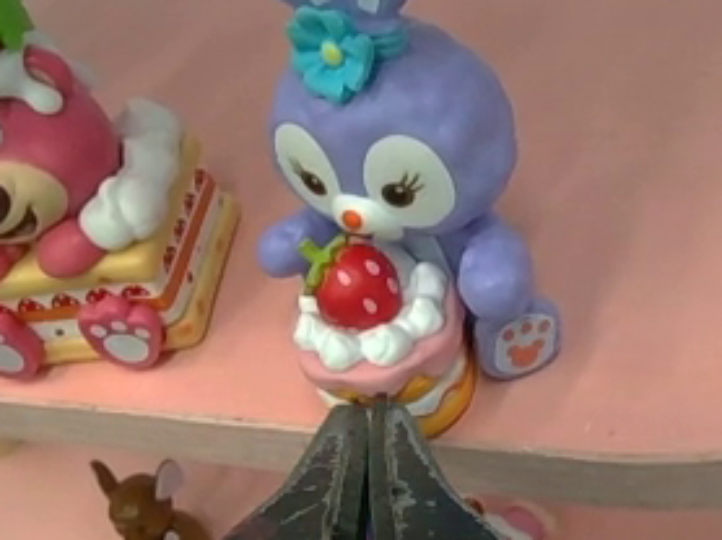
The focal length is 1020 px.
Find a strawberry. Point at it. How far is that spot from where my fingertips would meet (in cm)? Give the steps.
Where the fingertips would meet: pixel (371, 424), depth ≈ 14.9 cm
Strawberry: pixel (354, 284), depth ≈ 14.5 cm
Forward = object depth − fingertip depth = 14.5 − 14.9 = -0.4 cm
Right of the fingertips ≈ -0.2 cm
Down from the fingertips ≈ -2.0 cm
Distance = √(forward² + right² + down²) = √((-0.4)² + (-0.2)² + (-2.0)²) = 2.0 cm
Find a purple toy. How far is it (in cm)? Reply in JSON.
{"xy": [393, 141], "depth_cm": 13.6}
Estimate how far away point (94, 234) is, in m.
0.17
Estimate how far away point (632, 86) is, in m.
0.20
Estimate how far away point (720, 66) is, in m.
0.20
